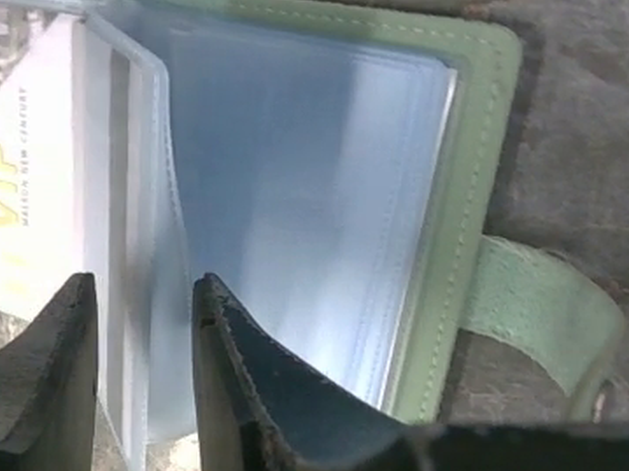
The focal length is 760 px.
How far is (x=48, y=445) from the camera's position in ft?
0.245

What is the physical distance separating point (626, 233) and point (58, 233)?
0.128 m

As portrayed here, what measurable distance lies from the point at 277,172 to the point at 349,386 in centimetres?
5.1

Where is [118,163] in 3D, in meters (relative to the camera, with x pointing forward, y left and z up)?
(0.135, 0.036, 0.013)

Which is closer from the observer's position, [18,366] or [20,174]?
[18,366]

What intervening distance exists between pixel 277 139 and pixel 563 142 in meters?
0.054

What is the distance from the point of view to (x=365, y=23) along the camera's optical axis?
0.153 m

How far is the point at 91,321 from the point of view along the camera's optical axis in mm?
119

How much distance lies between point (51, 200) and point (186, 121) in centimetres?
4.7

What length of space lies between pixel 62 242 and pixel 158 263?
0.064 metres

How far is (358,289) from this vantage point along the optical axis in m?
0.168

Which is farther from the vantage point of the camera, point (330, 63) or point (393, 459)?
point (330, 63)

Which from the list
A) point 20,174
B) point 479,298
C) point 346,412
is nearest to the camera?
point 346,412

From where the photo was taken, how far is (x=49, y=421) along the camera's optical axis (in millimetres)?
76

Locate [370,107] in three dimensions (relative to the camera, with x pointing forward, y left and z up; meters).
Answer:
(0.153, -0.010, 0.025)

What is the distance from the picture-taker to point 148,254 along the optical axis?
138 mm

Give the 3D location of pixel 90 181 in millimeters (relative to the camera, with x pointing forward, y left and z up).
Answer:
(160, 49, 12)

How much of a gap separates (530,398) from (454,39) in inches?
3.03

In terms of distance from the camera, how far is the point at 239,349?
10.3 cm

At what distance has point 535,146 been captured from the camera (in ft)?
0.502

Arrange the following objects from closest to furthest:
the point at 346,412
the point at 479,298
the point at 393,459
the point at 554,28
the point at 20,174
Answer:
the point at 393,459
the point at 346,412
the point at 554,28
the point at 479,298
the point at 20,174

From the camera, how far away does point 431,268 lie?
0.164 metres

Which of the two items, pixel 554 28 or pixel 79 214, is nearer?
pixel 554 28
